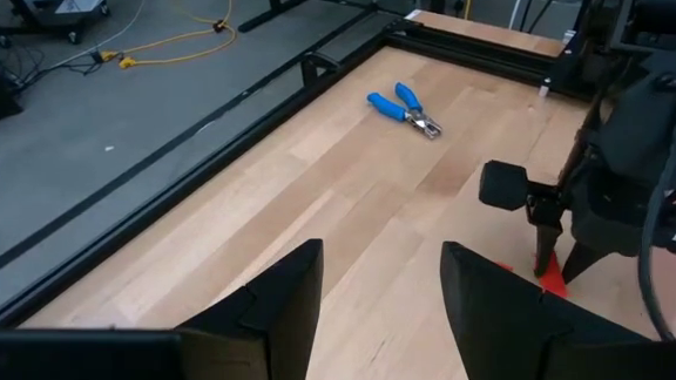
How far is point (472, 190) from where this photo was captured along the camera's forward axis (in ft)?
1.567

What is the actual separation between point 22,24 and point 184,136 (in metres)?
2.270

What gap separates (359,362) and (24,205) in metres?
2.123

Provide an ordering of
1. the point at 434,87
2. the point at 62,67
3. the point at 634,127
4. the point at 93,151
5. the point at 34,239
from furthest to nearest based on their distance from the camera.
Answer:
the point at 62,67 → the point at 93,151 → the point at 34,239 → the point at 434,87 → the point at 634,127

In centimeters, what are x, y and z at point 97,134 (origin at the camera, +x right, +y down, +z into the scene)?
(-137.3, -31.9, 218.1)

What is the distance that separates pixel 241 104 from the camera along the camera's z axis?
2.277m

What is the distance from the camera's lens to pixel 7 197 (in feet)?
6.135

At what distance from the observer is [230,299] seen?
0.226 feet

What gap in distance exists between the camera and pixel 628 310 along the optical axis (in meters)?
0.357

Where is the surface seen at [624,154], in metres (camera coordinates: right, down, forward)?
(0.181, -0.023, 0.234)

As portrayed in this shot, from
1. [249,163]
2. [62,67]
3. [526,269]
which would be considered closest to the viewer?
[526,269]

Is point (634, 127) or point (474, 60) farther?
point (474, 60)

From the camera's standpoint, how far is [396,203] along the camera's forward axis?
1.552ft

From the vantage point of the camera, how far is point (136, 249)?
1.479ft

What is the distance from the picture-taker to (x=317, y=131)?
22.96 inches

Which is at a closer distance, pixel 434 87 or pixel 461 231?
pixel 461 231

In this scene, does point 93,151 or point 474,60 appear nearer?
point 474,60

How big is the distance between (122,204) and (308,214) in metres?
1.641

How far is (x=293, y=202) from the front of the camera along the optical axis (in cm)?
48.7

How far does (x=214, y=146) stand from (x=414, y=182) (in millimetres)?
1737

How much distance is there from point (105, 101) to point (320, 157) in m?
2.427

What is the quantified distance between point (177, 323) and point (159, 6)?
12.805ft

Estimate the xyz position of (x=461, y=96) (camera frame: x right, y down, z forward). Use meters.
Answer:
(0.204, -0.154, 0.621)
